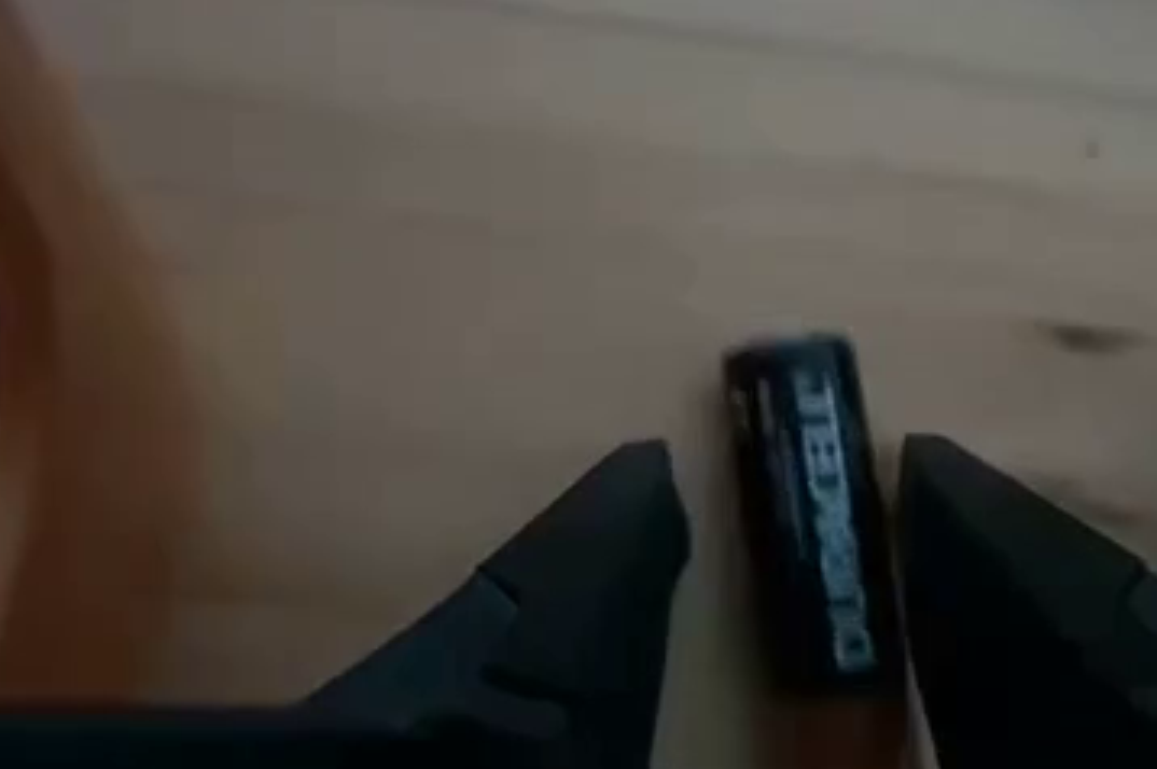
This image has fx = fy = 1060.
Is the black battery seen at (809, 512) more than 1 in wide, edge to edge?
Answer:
nope
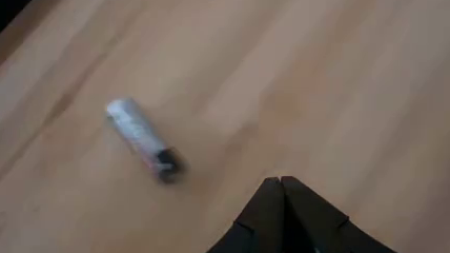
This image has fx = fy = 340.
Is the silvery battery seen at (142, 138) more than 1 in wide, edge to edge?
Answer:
nope
